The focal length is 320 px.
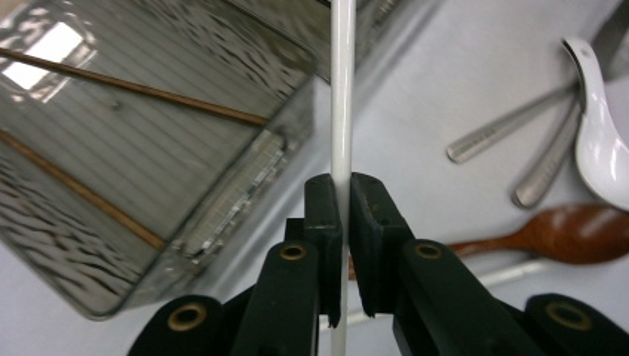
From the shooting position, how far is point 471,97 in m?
0.241

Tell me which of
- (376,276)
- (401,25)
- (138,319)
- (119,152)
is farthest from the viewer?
(401,25)

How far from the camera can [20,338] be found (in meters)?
0.196

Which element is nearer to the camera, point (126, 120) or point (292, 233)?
point (292, 233)

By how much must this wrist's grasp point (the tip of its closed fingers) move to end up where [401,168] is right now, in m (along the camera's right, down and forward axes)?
(0.051, -0.014, 0.112)

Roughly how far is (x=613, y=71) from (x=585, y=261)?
15.1cm

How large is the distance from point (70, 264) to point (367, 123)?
0.634 ft

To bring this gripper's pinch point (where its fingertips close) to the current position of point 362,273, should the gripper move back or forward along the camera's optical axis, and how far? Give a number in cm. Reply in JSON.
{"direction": "back", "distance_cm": 3.0}

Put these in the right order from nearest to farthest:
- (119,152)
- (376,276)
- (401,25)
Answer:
(376,276), (119,152), (401,25)

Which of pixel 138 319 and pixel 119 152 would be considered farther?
pixel 119 152

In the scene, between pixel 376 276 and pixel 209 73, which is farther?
pixel 209 73

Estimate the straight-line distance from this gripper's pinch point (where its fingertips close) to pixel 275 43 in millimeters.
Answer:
105

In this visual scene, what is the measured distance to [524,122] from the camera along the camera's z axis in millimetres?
234

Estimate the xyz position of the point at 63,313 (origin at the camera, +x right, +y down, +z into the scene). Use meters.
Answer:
(-0.157, 0.084, 0.199)

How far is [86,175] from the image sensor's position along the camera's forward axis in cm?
22.4

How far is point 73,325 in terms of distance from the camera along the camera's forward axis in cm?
19.7

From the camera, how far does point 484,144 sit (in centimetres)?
22.8

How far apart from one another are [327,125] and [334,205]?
0.514 ft

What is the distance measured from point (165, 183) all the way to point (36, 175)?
0.304ft

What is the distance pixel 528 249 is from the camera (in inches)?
8.09

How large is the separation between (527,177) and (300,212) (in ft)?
0.521

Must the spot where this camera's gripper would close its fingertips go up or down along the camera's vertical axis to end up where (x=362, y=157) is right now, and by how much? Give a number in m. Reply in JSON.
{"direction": "up", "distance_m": 0.022}

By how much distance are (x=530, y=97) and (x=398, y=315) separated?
237 mm

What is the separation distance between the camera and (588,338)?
0.164 feet

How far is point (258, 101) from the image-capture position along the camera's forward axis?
9.36 inches

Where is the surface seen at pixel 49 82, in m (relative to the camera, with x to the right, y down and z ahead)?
(-0.202, -0.073, 0.244)

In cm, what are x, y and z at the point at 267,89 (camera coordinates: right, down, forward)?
(-3.4, -6.5, 23.7)
